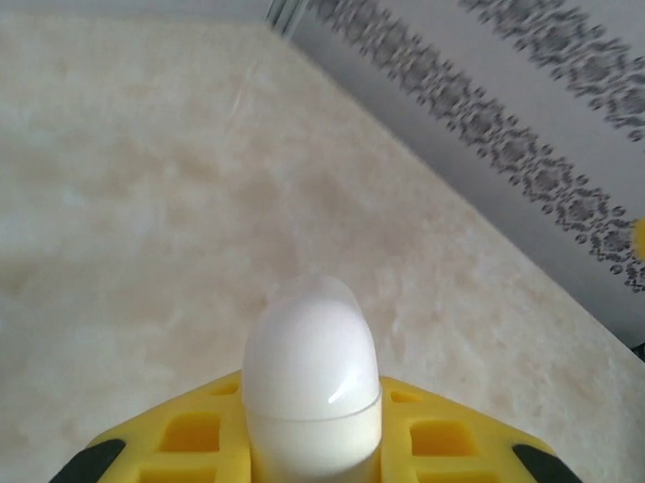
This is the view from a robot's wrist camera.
- Which is nearer in depth, point x=140, y=117 or point x=459, y=42?
- point x=140, y=117
- Which is nearer in depth, point x=398, y=238 or point x=59, y=455?
- point x=59, y=455
- Which is nearer in depth, point x=153, y=112 or point x=80, y=257?
- point x=80, y=257
- What depth does the camera see point x=28, y=95 at?
- 12.1in
